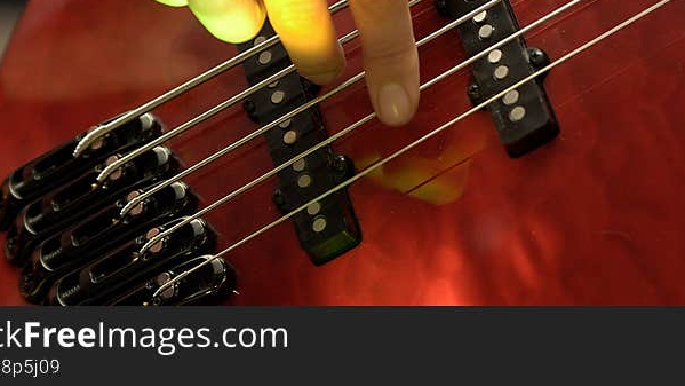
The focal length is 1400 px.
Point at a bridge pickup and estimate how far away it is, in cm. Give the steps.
Position in the image: (304, 172)
Edges: (261, 30), (339, 254)
Apparent size = √((339 − 261)² + (254 − 30)²) = 237 px
Actual size ≈ 9.3 cm
Depth = focal length × actual size / apparent size = 1400 × 9.3 / 237 = 54.9 cm
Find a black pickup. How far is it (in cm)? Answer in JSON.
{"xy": [506, 58], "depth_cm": 54.8}
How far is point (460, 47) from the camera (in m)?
0.560
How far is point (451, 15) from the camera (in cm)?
56.1
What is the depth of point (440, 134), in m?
0.551
